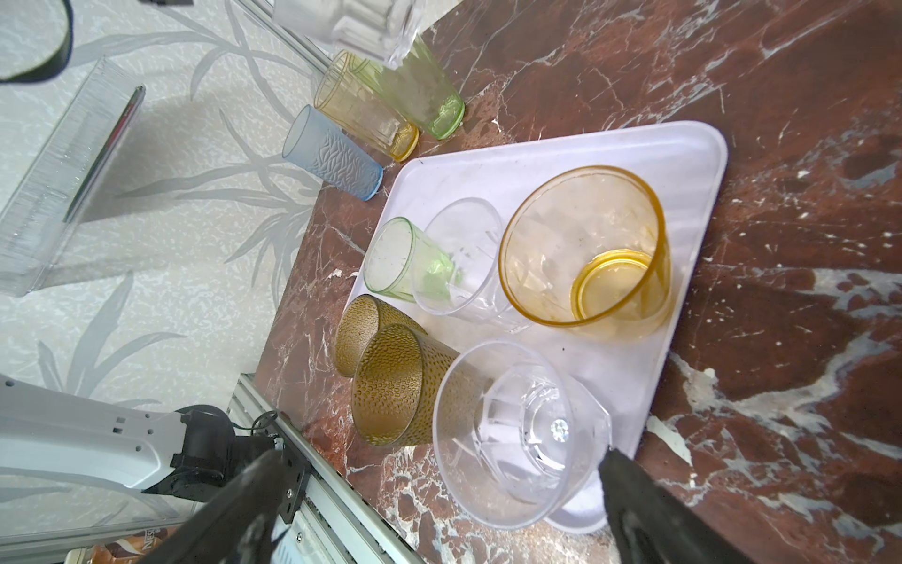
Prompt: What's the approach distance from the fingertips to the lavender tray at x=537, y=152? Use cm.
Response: 27.6 cm

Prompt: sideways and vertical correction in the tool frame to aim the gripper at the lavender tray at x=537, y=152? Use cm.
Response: right: 9.4 cm; up: 5.7 cm

